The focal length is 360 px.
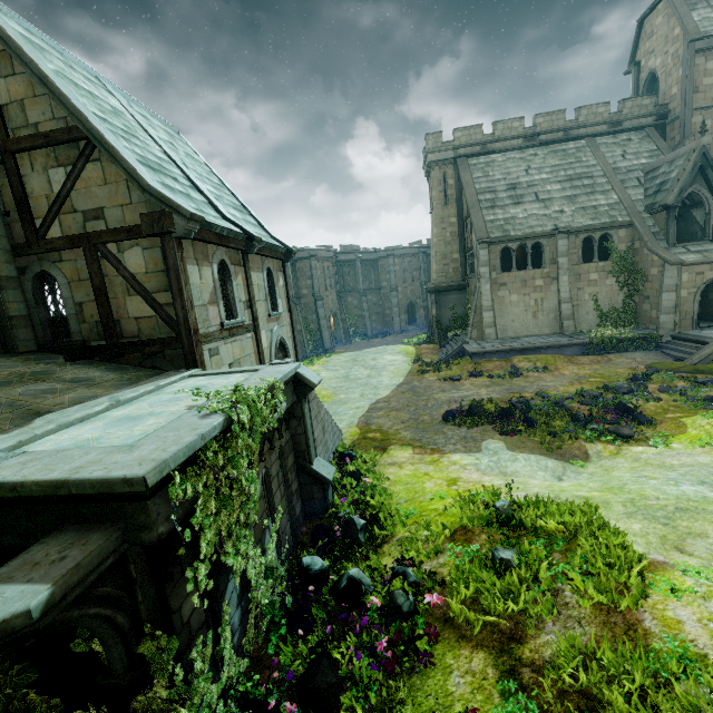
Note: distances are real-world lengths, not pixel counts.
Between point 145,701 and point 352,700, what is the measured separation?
7.38 feet

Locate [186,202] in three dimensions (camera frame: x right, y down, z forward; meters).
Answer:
(-4.81, -4.37, 10.09)

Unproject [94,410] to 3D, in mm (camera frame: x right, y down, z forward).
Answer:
(-4441, 915, 6035)

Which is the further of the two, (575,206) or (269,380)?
(575,206)

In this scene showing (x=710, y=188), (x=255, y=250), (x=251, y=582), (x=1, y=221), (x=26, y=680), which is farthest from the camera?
(x=710, y=188)

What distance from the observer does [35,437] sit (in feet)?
16.5

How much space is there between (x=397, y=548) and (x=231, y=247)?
32.3 feet

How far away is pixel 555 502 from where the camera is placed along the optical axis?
717 centimetres

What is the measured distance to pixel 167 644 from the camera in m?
3.76

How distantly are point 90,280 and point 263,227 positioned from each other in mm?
8542

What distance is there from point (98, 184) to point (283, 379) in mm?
6834

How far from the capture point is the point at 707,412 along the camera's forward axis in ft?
37.8

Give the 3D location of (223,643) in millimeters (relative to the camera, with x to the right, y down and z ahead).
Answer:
(-1826, 3935, 4891)

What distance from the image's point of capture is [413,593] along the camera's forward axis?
5.68m

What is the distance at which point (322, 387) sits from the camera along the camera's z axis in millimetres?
21203

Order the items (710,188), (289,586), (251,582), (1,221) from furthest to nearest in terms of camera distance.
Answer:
(710,188) > (1,221) > (289,586) > (251,582)

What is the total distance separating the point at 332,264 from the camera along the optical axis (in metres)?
39.0

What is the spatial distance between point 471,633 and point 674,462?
758cm

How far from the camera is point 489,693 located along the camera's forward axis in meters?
4.13

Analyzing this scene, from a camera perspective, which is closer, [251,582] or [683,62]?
[251,582]

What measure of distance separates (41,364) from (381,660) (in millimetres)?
9594

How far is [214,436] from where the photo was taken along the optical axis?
15.3 feet

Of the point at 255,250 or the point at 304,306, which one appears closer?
the point at 255,250
